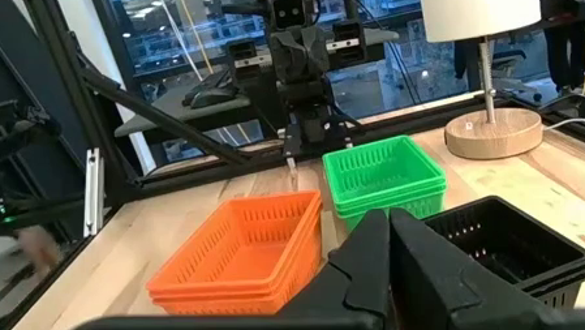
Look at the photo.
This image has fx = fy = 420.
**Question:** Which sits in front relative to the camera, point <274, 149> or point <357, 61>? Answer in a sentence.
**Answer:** Point <357, 61> is nearer.

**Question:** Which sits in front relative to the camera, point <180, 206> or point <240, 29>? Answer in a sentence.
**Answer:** Point <180, 206> is nearer.

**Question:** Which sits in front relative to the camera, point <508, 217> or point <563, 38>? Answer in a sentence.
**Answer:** Point <508, 217> is nearer.

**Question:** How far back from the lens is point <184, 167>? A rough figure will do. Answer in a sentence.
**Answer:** It's roughly 83 cm from the lens.

